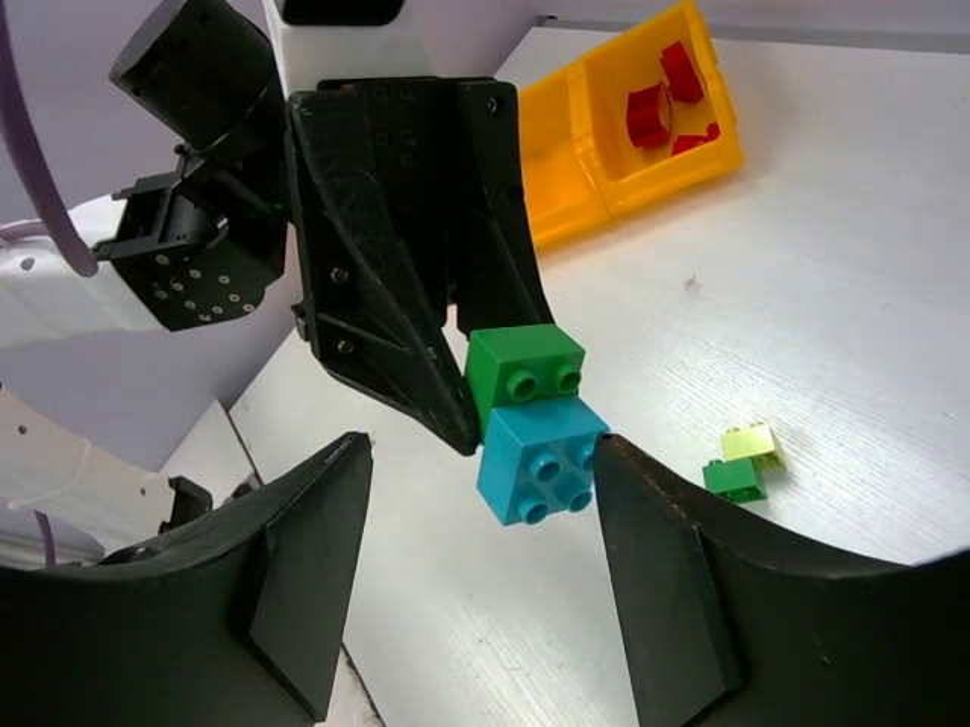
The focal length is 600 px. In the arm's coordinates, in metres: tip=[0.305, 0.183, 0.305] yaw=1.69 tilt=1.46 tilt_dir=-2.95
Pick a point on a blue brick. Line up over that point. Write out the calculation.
Blue brick: pixel (537, 455)
Spot straight below the gripper: (531, 478)
Error right in the picture ≈ 0.004 m
Error up in the picture ≈ 0.006 m
Picture right, in the arm's axes = (cos(yaw), sin(yaw)) = (cos(1.69), sin(1.69)) = (-0.119, 0.993)
Picture up, in the arm's axes = (-sin(yaw), cos(yaw)) = (-0.993, -0.119)
Move = error right × picture right + error up × picture up = 0.004 × (-0.119, 0.993) + 0.006 × (-0.993, -0.119) = (-0.006, 0.003) m
Target = tip + move = (0.305, 0.183) + (-0.006, 0.003) = (0.299, 0.186) m
Distance to move = √((-0.006)² + 0.003²) = 0.007 m
Lined up before the move (within 0.02 m)? 0.007 < 0.02, so yes
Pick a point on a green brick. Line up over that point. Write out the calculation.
Green brick: pixel (520, 364)
Spot straight below the gripper: (531, 478)
Error right in the picture ≈ 0.005 m
Error up in the picture ≈ 0.030 m
Picture right, in the arm's axes = (cos(yaw), sin(yaw)) = (cos(1.69), sin(1.69)) = (-0.119, 0.993)
Picture up, in the arm's axes = (-sin(yaw), cos(yaw)) = (-0.993, -0.119)
Move = error right × picture right + error up × picture up = 0.005 × (-0.119, 0.993) + 0.030 × (-0.993, -0.119) = (-0.030, 0.001) m
Target = tip + move = (0.305, 0.183) + (-0.030, 0.001) = (0.275, 0.184) m
Distance to move = √((-0.030)² + 0.001²) = 0.030 m
Lined up before the move (within 0.02 m)? 0.030 ≥ 0.02, so no
